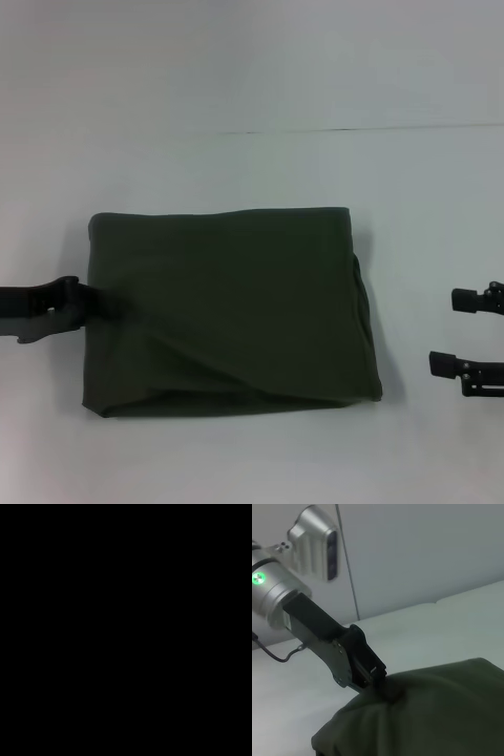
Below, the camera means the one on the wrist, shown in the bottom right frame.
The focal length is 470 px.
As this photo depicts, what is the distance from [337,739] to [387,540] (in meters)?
0.57

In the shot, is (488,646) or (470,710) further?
(488,646)

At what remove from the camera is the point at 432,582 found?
1010mm

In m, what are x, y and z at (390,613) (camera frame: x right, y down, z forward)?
(0.025, -0.035, 0.970)

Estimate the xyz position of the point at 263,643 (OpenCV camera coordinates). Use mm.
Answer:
(-212, 26, 903)

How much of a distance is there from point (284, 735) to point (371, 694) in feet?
0.38

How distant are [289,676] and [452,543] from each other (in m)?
0.48

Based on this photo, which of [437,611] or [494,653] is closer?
[494,653]

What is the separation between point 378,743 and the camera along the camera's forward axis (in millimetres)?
452

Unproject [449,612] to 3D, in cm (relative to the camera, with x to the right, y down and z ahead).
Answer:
(13.8, -3.4, 89.0)

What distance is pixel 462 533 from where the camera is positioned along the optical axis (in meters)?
1.01

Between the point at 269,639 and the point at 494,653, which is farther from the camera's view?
the point at 269,639

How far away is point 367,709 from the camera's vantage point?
0.50 meters

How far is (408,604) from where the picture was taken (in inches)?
39.39

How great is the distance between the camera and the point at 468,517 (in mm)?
1007

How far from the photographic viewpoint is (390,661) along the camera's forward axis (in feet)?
2.31

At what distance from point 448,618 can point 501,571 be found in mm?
288

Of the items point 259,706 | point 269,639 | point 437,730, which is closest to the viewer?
point 437,730

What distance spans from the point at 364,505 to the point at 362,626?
0.23 metres

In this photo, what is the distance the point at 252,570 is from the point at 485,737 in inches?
11.53

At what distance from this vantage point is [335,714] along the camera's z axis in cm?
51.9

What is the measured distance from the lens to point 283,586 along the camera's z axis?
1.657ft

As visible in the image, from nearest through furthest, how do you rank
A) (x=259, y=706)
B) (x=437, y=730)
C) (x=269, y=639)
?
(x=437, y=730)
(x=259, y=706)
(x=269, y=639)
